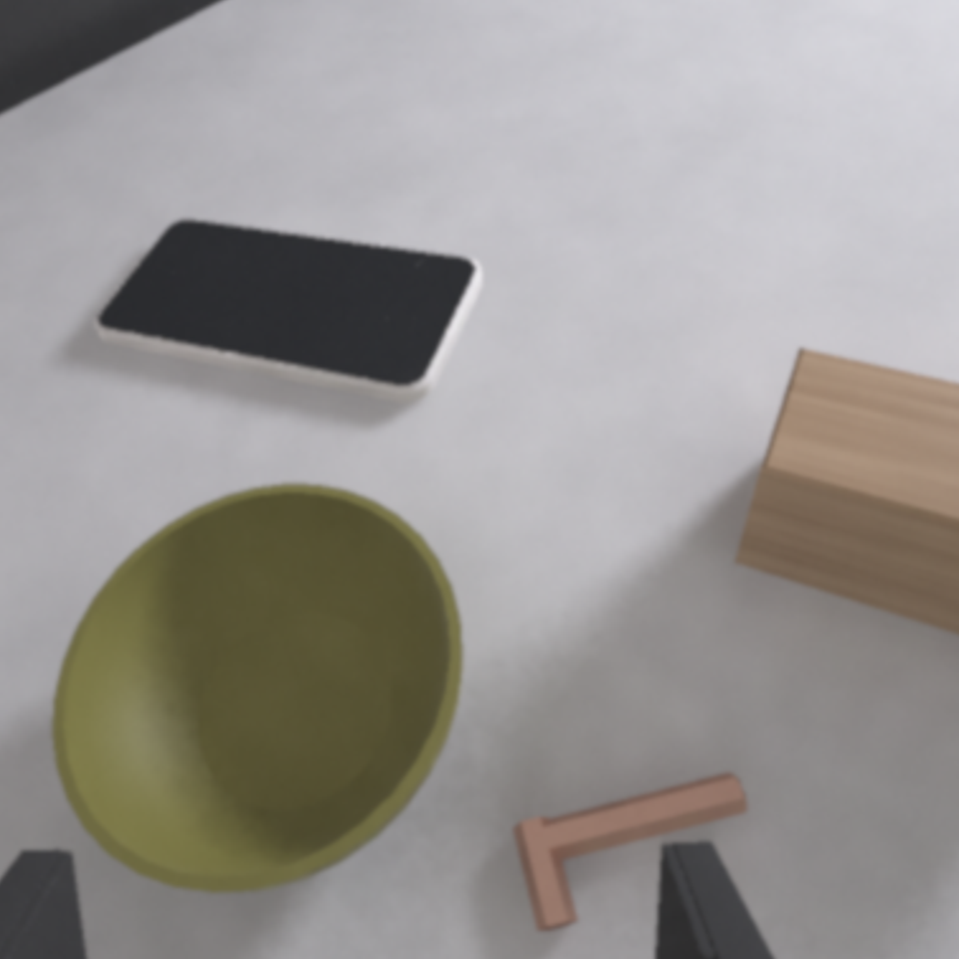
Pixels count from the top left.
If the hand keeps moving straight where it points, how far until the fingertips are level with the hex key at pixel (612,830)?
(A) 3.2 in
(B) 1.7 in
(A)
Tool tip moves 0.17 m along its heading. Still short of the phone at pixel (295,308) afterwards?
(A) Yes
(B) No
(A)
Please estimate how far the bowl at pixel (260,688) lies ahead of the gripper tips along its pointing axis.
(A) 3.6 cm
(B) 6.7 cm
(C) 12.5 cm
(C)
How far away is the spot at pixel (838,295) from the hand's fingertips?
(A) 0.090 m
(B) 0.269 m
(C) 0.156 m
(B)
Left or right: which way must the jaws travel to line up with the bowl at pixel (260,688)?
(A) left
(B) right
(A)
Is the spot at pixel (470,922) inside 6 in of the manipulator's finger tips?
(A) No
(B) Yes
(B)
